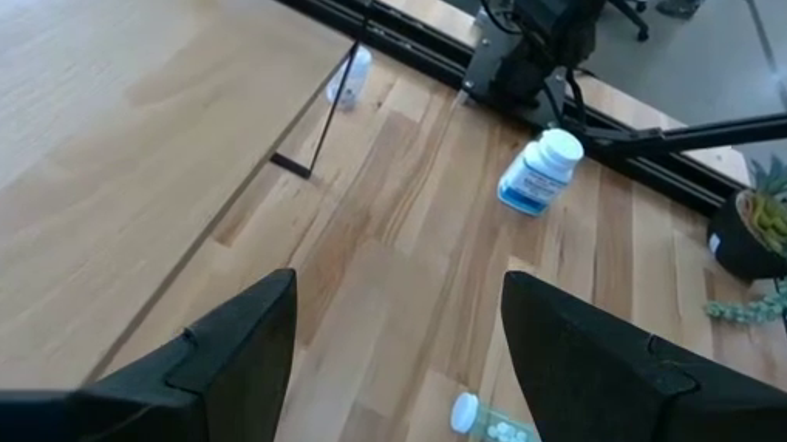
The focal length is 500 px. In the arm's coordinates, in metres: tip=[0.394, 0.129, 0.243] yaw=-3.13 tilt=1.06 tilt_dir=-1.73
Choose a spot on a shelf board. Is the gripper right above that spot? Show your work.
Shelf board: pixel (36, 127)
Going straight down, the gripper lands at: (310, 432)
Gap right in the image: about -0.142 m
Gap up in the image: about 0.123 m
Image right, in the arm's axes = (cos(yaw), sin(yaw)) = (cos(-3.13), sin(-3.13)) = (-1.000, -0.012)
Image up, in the arm's axes = (-sin(yaw), cos(yaw)) = (0.012, -1.000)
Move = gap right * image right + gap up * image up = -0.142 * (-1.000, -0.012) + 0.123 * (0.012, -1.000) = (0.143, -0.121) m
Goal = tip + move = (0.394, 0.129) + (0.143, -0.121) = (0.537, 0.008) m
Distance to move = sqrt(0.143^2 + (-0.121)^2) = 0.187 m
Lined up (within 0.02 m)? 0.187 >= 0.02, so no
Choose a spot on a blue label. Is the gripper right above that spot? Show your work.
Blue label: pixel (540, 178)
Going straight down, the gripper lands at: (310, 432)
Gap right in the image: about 0.224 m
Gap up in the image: about 0.269 m
Image right, in the arm's axes = (cos(yaw), sin(yaw)) = (cos(-3.13), sin(-3.13)) = (-1.000, -0.012)
Image up, in the arm's axes = (-sin(yaw), cos(yaw)) = (0.012, -1.000)
Move = gap right * image right + gap up * image up = 0.224 * (-1.000, -0.012) + 0.269 * (0.012, -1.000) = (-0.221, -0.272) m
Goal = tip + move = (0.394, 0.129) + (-0.221, -0.272) = (0.173, -0.143) m
Distance to move = sqrt((-0.221)^2 + (-0.272)^2) = 0.350 m
Lined up (within 0.02 m)? 0.350 >= 0.02, so no
